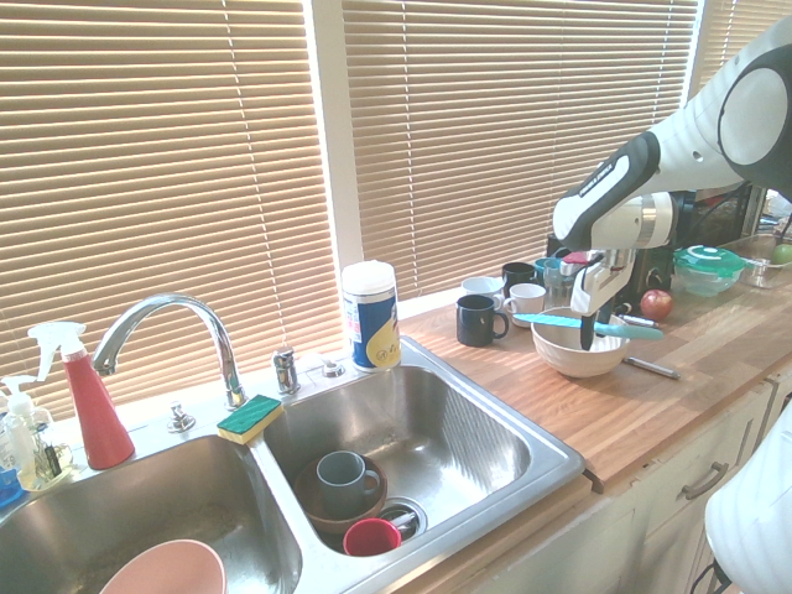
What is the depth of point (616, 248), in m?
0.756
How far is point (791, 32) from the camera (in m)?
0.421
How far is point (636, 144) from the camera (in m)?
0.584
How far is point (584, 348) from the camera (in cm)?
92.9
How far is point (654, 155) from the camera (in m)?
0.567
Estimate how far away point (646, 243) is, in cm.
74.4
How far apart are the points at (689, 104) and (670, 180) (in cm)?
8.2
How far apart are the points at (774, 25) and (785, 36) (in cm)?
2.4
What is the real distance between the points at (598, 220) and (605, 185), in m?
0.066
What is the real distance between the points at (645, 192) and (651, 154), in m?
0.054
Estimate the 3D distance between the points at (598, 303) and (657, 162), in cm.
34.5
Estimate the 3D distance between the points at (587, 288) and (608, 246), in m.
0.101
